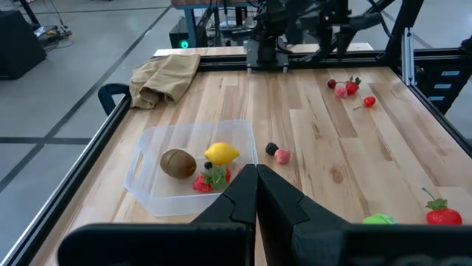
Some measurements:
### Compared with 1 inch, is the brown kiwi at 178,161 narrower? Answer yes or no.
no

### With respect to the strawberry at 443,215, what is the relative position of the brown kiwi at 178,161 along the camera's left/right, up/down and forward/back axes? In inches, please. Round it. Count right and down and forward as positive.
(-15, -3, 3)

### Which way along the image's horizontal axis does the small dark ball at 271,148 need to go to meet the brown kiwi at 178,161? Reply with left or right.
left

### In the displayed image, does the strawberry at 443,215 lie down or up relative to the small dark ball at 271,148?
down

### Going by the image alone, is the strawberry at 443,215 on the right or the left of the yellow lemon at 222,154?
right

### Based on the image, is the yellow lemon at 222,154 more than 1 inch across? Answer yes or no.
yes

